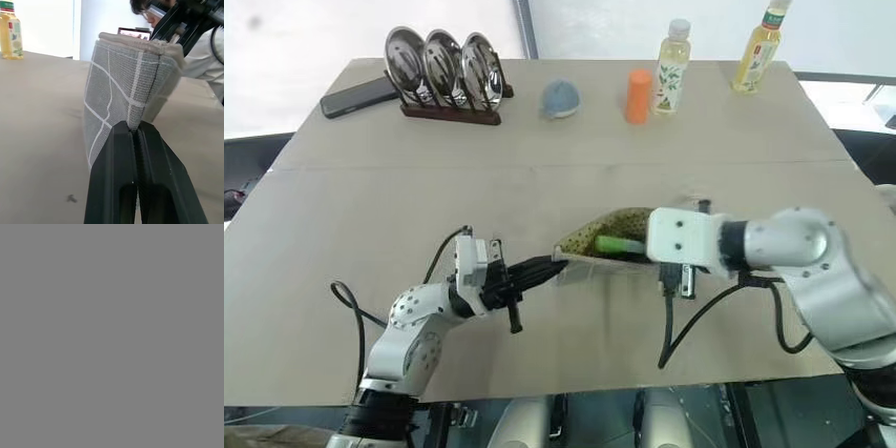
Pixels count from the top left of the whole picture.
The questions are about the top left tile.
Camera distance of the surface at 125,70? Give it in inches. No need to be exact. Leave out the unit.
4
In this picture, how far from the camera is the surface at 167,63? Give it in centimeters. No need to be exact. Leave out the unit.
8
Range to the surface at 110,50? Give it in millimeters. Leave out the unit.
138
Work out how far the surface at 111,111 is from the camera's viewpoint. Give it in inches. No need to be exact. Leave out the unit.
5
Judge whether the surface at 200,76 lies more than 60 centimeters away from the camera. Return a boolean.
True
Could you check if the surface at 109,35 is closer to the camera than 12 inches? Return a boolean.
True
